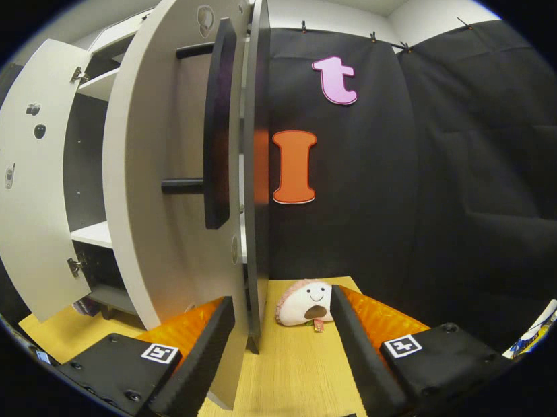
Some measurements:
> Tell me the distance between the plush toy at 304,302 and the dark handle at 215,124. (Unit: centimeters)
Roughly 60 cm in a straight line.
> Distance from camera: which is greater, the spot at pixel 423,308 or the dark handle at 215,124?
That would be the spot at pixel 423,308.
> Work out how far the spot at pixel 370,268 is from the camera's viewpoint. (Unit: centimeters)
The depth is 92 cm.
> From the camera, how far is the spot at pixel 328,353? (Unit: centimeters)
Maybe 44 cm.
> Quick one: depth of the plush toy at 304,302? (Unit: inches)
Estimated at 22 in.
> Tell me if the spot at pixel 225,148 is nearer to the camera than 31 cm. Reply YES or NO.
YES
